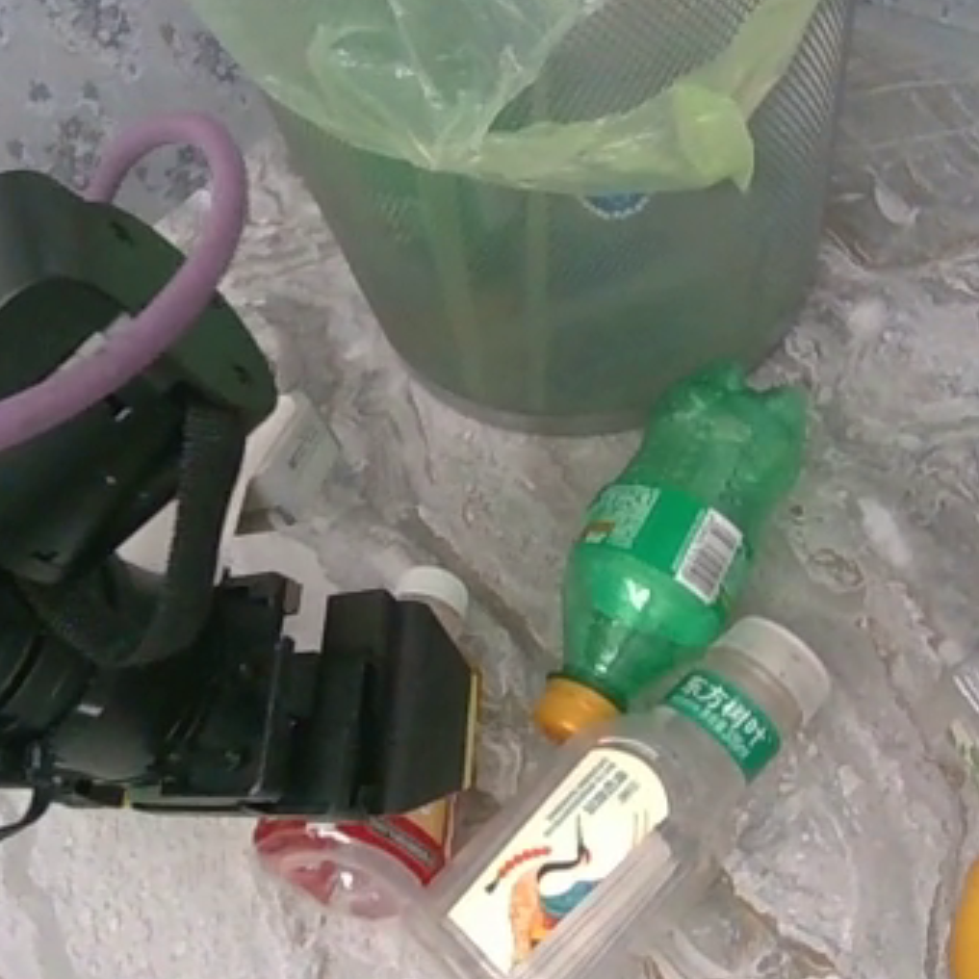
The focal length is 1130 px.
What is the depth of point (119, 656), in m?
0.26
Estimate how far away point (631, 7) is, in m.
0.30
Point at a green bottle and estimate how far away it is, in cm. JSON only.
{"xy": [656, 570], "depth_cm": 39.5}
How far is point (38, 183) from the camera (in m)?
0.21
